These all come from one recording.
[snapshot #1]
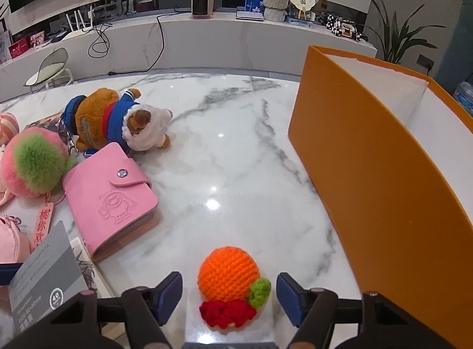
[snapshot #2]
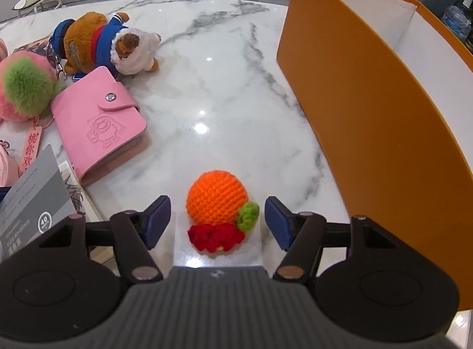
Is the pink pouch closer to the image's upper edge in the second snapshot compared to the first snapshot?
Yes
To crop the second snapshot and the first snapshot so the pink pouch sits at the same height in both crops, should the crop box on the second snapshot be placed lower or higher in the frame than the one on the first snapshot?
Higher
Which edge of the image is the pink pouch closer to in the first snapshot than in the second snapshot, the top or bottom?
Bottom
